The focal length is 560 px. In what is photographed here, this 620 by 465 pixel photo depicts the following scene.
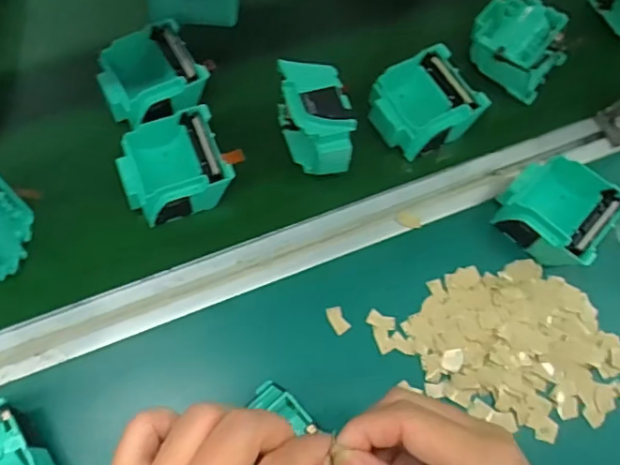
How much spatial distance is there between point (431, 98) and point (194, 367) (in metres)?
0.294

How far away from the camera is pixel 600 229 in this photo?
41.5 centimetres

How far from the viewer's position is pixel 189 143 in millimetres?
455

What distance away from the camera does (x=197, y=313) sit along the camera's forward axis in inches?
16.71

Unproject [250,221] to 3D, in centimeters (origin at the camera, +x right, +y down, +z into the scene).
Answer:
(-4.8, -0.9, 45.8)

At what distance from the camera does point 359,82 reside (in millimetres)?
489

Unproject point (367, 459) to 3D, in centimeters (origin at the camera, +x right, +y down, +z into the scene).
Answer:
(2.6, 10.5, 25.9)

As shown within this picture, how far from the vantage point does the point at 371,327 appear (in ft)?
1.372

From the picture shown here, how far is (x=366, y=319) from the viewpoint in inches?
16.54

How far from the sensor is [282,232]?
17.50 inches

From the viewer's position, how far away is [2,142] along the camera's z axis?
0.480m

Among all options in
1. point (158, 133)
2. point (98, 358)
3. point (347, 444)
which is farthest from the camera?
point (158, 133)

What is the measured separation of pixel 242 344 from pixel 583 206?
0.933ft

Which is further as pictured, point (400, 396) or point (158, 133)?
point (158, 133)

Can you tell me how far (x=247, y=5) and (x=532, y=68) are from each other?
0.885ft

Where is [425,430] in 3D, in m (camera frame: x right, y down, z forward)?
(0.051, 0.088, 0.248)

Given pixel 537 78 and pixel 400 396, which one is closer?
pixel 400 396

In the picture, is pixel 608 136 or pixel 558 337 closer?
pixel 558 337

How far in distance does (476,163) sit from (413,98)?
7.9 centimetres

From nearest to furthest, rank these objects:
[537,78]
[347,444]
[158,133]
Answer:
[347,444], [158,133], [537,78]

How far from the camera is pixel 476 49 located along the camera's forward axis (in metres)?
0.496

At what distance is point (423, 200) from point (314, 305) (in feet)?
0.416

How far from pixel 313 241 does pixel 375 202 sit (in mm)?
63
